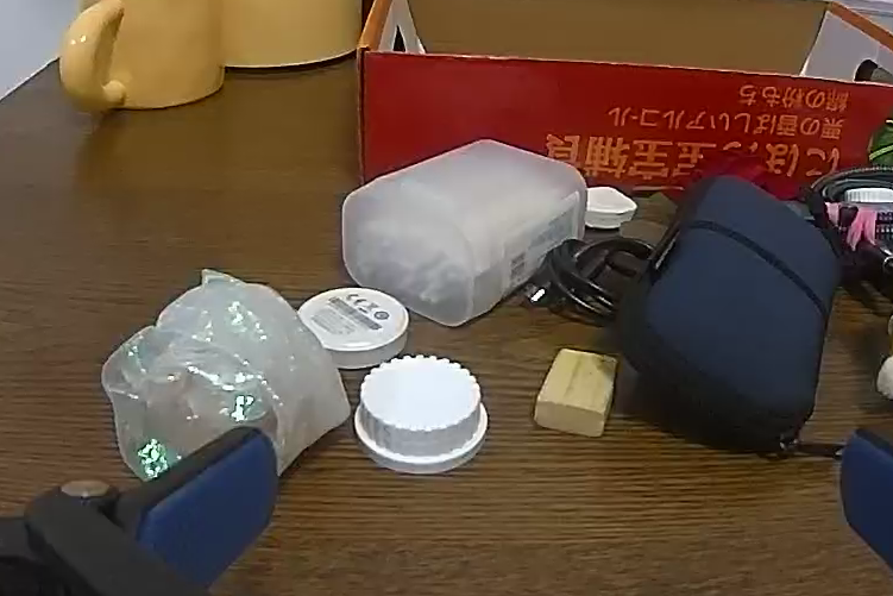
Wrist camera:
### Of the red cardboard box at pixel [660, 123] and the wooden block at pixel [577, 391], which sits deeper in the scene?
red cardboard box

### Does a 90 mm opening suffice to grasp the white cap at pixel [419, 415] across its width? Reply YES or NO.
YES

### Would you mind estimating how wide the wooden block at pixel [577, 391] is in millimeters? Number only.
24

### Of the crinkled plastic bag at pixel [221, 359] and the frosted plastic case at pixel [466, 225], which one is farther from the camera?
frosted plastic case

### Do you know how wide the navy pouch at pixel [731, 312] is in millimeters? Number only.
68

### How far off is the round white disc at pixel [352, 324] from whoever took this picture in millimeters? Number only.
307

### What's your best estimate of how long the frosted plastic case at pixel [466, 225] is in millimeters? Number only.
103

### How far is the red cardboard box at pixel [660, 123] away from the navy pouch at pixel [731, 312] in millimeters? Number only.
163

